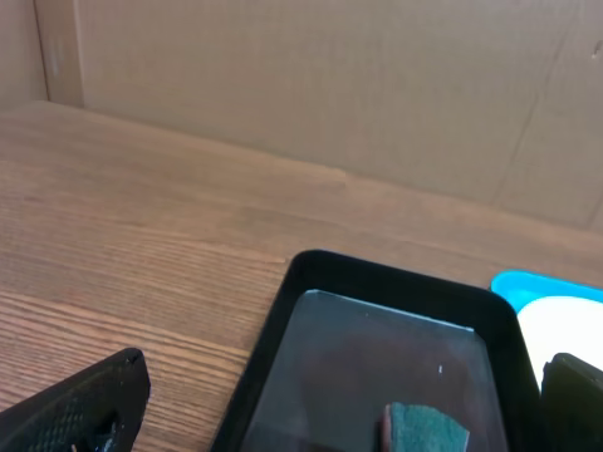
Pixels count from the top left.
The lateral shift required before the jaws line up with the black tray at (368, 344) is 17 mm to the right.
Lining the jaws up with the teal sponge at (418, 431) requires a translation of 43 mm to the right and 141 mm down.
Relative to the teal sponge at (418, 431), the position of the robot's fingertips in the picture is higher.
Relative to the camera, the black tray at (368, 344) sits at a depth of 326 mm.
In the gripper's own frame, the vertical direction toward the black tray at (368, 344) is down.
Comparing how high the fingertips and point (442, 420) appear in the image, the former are higher.
